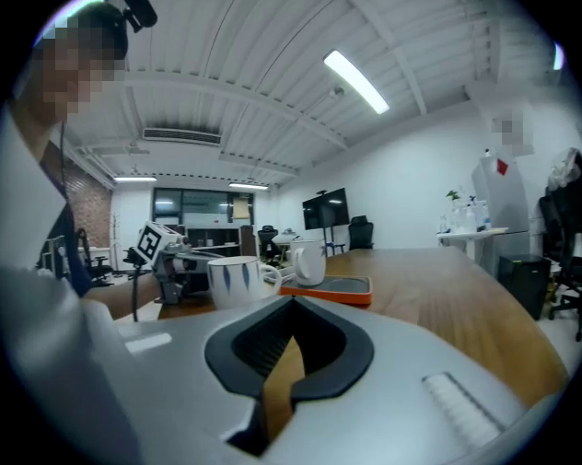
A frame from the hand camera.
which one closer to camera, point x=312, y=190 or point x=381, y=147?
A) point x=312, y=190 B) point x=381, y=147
B) point x=381, y=147
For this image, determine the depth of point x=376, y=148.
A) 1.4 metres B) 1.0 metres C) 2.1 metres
C) 2.1 metres
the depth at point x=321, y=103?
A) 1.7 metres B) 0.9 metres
A) 1.7 metres
